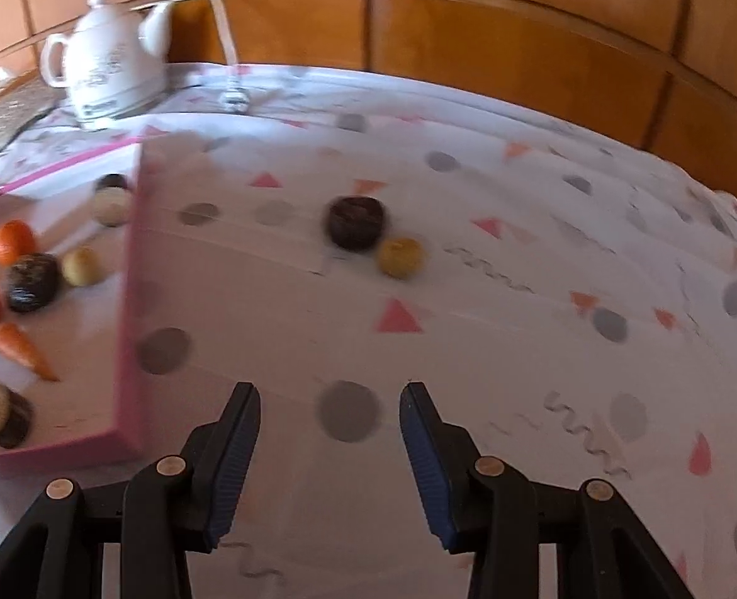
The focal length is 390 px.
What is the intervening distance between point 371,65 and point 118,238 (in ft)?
1.219

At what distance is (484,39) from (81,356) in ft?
1.609

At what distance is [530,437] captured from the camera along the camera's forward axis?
0.568 ft

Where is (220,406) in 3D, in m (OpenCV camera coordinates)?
(-0.068, 0.051, 0.167)

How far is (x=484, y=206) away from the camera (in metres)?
0.299

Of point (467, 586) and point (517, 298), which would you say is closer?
point (467, 586)

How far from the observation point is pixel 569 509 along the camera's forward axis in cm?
6.9

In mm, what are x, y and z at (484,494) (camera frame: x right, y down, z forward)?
(26, 41, 73)

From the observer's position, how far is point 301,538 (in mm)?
132

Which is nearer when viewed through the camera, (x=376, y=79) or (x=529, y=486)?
(x=529, y=486)

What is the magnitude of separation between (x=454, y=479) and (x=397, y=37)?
1.562 feet

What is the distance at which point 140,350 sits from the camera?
0.179m

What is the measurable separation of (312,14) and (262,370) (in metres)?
0.444

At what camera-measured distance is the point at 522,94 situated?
400 millimetres

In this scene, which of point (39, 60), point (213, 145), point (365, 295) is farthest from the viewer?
point (39, 60)

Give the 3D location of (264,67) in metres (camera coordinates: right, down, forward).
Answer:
(-0.132, -0.310, 0.434)

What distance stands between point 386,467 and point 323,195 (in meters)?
0.205

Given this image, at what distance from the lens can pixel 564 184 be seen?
0.320 metres

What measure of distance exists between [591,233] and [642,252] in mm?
52

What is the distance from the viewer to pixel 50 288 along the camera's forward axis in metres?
0.183

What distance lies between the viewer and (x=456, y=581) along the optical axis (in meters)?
0.123

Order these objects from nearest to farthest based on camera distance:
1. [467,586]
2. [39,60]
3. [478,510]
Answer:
[478,510] < [467,586] < [39,60]

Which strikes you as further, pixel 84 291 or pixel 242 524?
pixel 84 291
